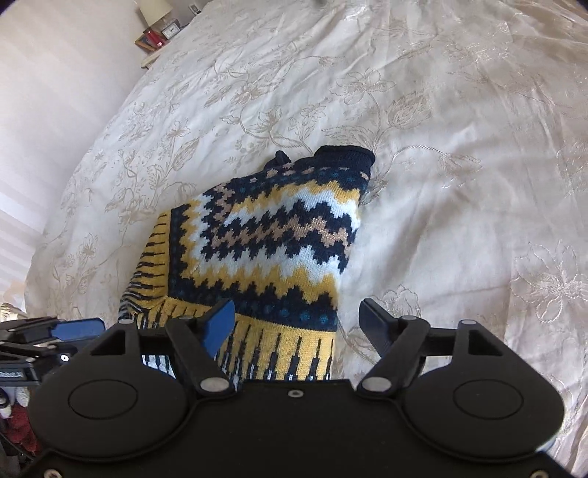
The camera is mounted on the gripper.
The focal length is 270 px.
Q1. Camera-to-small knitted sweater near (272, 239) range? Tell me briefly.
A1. Roughly 196 mm from the viewpoint.

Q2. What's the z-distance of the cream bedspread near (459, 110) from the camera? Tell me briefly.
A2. 220 mm from the camera.

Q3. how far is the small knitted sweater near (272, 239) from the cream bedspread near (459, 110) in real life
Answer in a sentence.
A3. It comes to 227 mm.

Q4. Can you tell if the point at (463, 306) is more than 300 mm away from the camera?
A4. no

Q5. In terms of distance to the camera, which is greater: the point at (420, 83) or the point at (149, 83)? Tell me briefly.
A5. The point at (149, 83), I'd say.

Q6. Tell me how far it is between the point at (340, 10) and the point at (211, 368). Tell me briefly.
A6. About 619 mm, straight-line.

